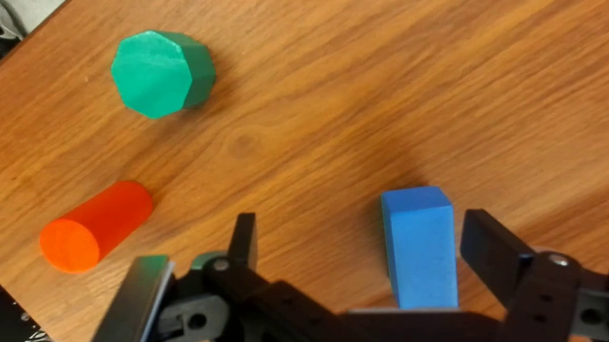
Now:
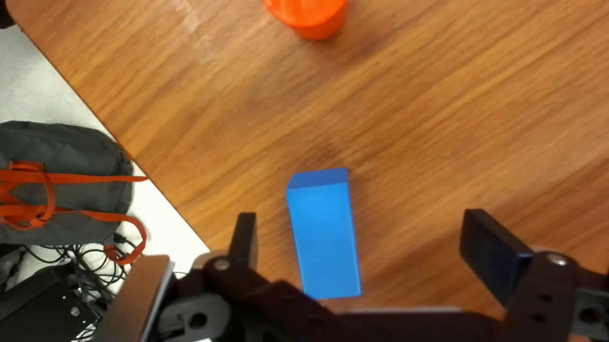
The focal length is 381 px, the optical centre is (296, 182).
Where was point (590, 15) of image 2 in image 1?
[318, 226]
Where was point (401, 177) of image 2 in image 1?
hidden
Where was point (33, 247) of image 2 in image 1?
out of view
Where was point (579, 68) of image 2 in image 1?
[315, 258]
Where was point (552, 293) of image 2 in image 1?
on the gripper
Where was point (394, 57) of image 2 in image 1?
[189, 237]
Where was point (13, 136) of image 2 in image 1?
out of view
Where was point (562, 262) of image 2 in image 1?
on the gripper
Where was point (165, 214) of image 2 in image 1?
hidden
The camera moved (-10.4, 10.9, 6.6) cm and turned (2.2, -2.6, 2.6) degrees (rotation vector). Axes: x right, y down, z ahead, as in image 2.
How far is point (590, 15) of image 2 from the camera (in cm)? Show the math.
In image 1: (318, 226)
Lens distortion: small
Without the rotation = (318, 226) rotated by (-2.2, 2.6, -2.6) degrees = (338, 240)
Shift in x = 338 - 590 = -252 px
Pixels from centre = 338 - 296 = 42 px
Depth = (focal length · move right - pixels from centre · move ahead) / shift = (381 · (-10.4) - 42 · 6.6) / (-252) = (-3962.4 - 277.2) / (-252) = -4239.6 / (-252) = 16.8 cm
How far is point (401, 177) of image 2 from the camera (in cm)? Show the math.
In image 1: hidden, so can't triangulate
Depth ≈ 20.0 cm
